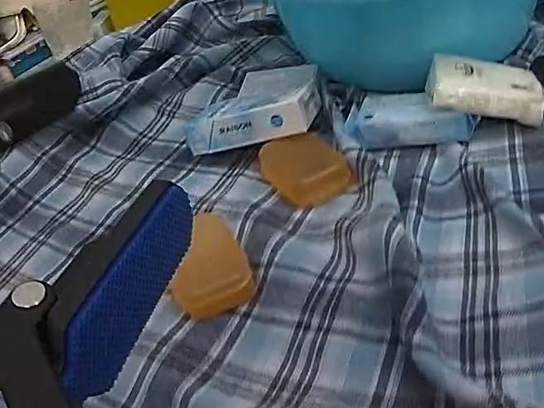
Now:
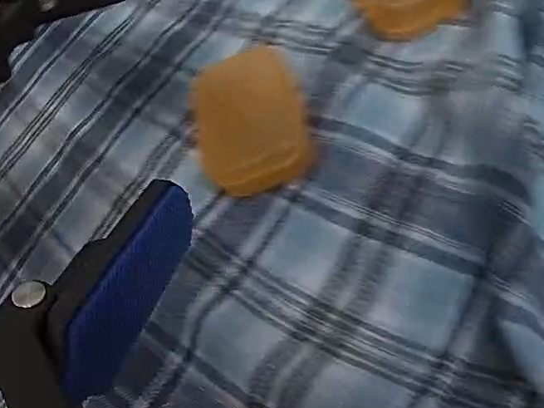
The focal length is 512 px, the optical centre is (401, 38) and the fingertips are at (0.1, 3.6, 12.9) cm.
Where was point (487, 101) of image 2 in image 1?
[382, 231]
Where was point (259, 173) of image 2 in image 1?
[216, 296]
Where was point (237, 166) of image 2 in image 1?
[198, 292]
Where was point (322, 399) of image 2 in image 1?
out of view
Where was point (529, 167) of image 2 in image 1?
[418, 270]
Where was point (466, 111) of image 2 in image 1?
[366, 242]
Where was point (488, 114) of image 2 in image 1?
[383, 239]
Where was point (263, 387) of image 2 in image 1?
out of view
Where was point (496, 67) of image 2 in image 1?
[384, 210]
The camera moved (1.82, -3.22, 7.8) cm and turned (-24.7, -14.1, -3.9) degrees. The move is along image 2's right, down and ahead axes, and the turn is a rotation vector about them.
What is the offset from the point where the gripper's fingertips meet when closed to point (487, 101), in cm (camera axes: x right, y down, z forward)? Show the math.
Same point in image 1: (382, 231)
Lens distortion: too large to triangulate
Estimated depth ≈ 16.7 cm
Right of the camera = (x − centre x) × depth ÷ focal length = (487 − 401) × 16.7 ÷ 512 = 2.8 cm
Down from the camera = (y − centre y) × depth ÷ focal length = (101 − 38) × 16.7 ÷ 512 = 2.1 cm
Offset = (right, down, depth) − fingertips = (2.8, 2.1, 16.7) − (0.1, 3.6, 12.9) = (2.7, -1.5, 3.8) cm
Between the fingers? no
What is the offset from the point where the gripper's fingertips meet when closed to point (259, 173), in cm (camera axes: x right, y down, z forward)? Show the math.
Same point in image 1: (216, 296)
Lens distortion: too large to triangulate
Estimated depth ≈ 17.3 cm
Right of the camera ≈ -5.0 cm
Down from the camera ≈ 4.8 cm
Offset = (right, down, depth) − fingertips = (-5.0, 4.8, 17.3) − (0.1, 3.6, 12.9) = (-5.1, 1.2, 4.4) cm
Between the fingers? no
